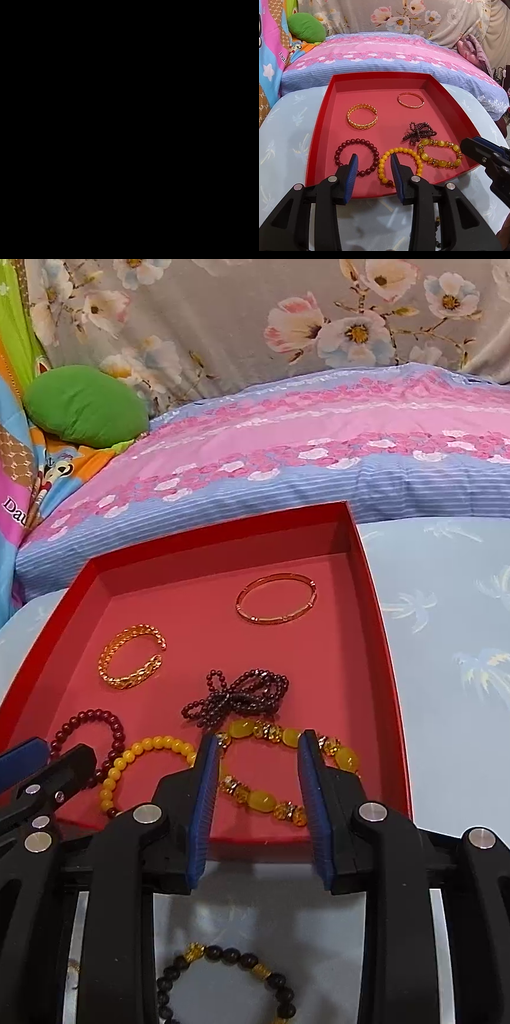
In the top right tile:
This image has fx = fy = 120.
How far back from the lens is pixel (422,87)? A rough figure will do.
roughly 12 in
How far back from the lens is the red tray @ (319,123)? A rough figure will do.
roughly 6 in
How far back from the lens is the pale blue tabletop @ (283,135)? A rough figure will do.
roughly 7 in
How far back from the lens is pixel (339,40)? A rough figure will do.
roughly 24 in
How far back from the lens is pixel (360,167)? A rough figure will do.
roughly 6 in
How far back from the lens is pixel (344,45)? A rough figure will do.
roughly 19 in
